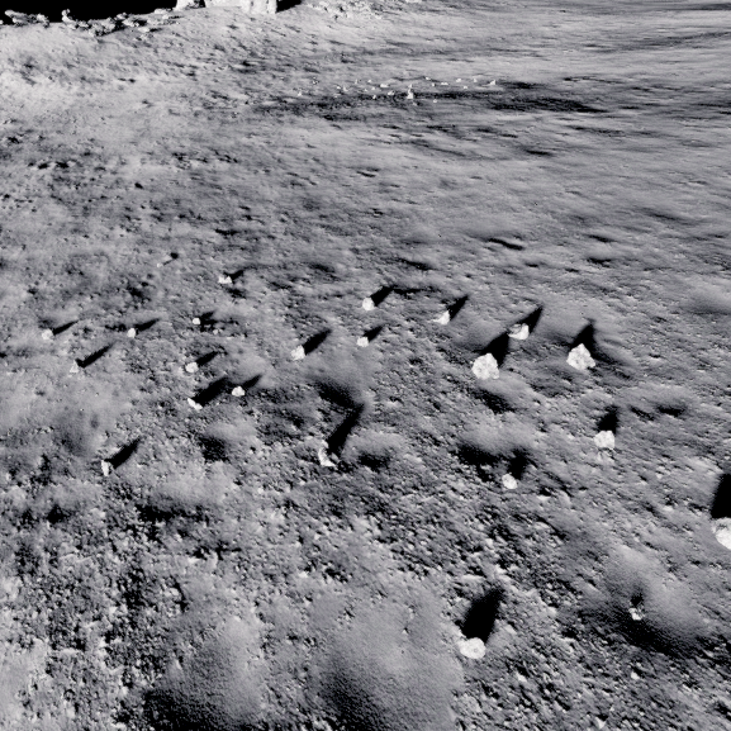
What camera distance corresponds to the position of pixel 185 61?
33967 millimetres

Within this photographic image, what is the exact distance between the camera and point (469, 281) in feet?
27.5

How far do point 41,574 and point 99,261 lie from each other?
8.42 meters

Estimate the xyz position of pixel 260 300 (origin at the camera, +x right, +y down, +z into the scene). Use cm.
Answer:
(-223, -138, 850)

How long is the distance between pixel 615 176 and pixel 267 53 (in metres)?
35.7

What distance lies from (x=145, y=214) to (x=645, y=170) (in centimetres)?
1516

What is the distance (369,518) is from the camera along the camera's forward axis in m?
4.83

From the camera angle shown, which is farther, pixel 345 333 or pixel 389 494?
pixel 345 333

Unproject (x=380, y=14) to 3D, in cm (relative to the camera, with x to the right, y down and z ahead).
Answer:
(163, -3840, 4354)

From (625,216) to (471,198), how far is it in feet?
12.5

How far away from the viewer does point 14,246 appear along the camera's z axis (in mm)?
11633

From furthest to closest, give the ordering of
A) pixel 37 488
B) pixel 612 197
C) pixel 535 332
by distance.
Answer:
pixel 612 197 > pixel 535 332 > pixel 37 488

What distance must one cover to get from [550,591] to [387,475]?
2.09 metres

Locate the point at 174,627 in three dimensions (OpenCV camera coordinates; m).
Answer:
(-1.96, 2.67, 4.16)

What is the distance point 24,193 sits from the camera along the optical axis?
15.1 m

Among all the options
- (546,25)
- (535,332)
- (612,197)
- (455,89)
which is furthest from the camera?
(546,25)

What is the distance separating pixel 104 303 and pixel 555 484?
31.2 ft

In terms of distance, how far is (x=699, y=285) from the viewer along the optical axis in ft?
25.0

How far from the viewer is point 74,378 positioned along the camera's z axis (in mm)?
7171

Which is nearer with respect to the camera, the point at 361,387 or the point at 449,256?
the point at 361,387

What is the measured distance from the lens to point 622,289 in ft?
25.4

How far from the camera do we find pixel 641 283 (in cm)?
783

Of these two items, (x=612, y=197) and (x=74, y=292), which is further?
(x=612, y=197)
